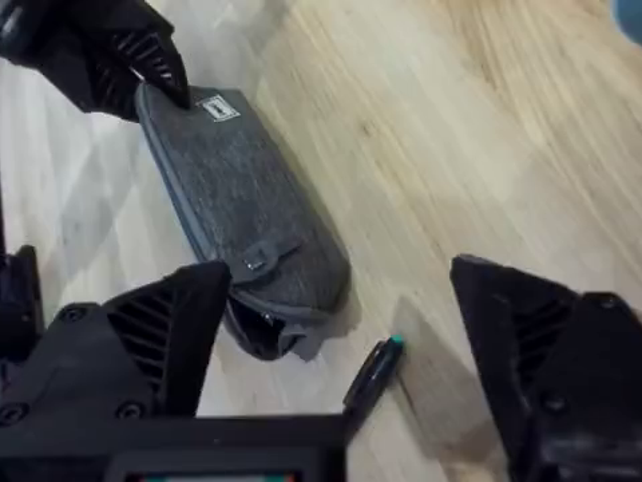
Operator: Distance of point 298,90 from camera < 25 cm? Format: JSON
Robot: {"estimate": false}
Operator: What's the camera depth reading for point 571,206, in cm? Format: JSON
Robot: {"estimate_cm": 25.1}
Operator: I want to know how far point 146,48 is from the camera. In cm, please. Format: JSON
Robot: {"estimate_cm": 35.6}
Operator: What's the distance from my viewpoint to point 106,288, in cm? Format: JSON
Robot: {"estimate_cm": 49.8}
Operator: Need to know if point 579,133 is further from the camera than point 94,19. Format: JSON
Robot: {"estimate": false}
